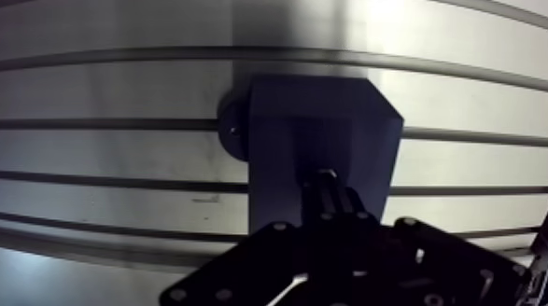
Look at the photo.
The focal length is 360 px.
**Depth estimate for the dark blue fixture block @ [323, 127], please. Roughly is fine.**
7 inches

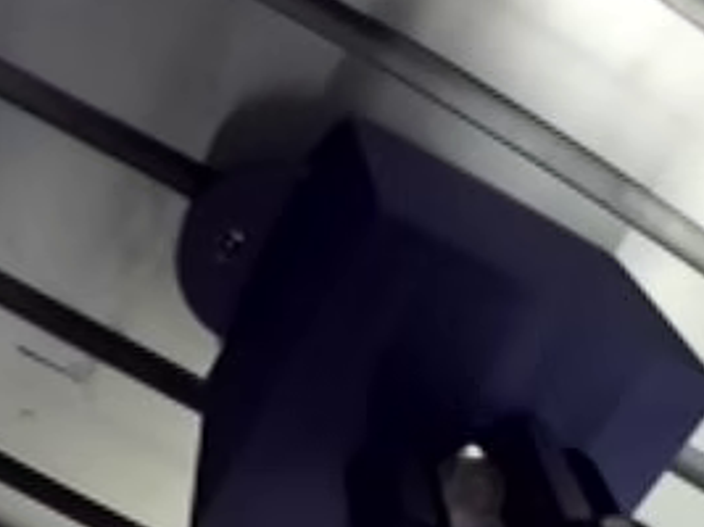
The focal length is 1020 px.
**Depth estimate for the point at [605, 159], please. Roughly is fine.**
9 inches

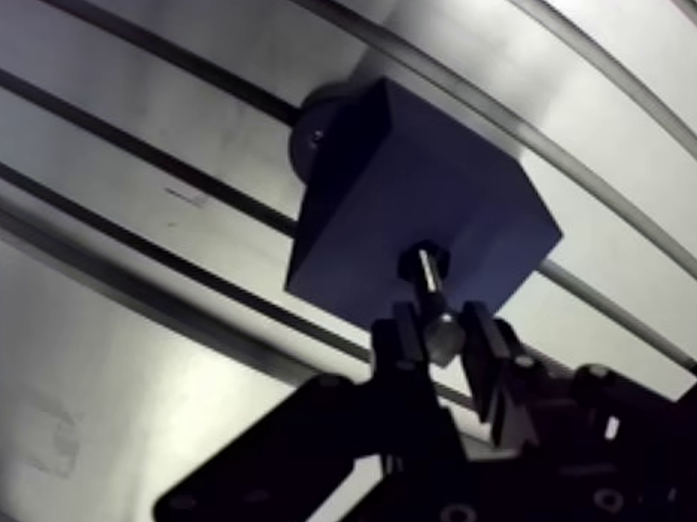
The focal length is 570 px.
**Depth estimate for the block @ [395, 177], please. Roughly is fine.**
7 inches

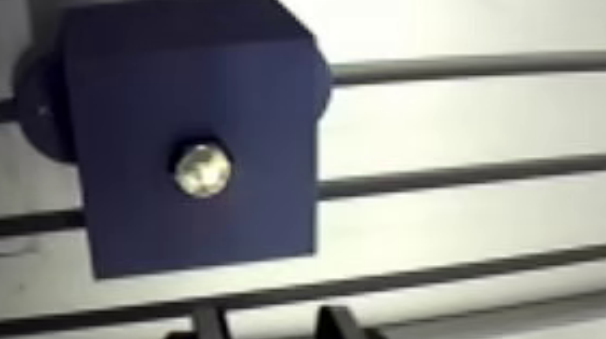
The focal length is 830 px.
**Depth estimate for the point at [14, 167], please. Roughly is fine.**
12 inches

